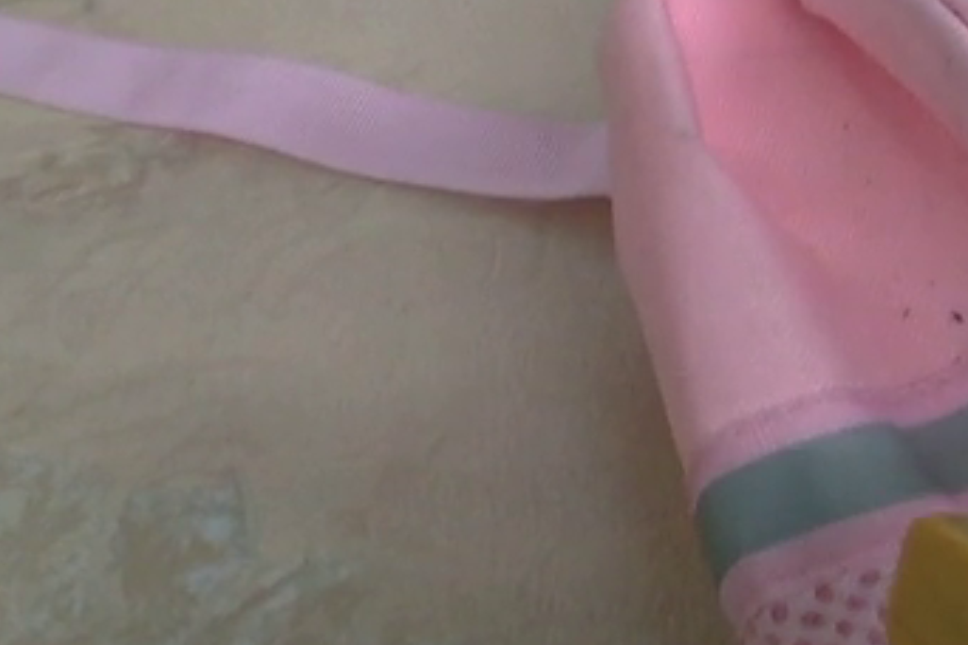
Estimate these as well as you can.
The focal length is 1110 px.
I need to line up with the pink strap at column 295, row 108. How far sideways?
Answer: 2.3cm left
Would the pink strap at column 295, row 108 remain out ahead of the end effector after it moves 8cm forward?
Answer: yes
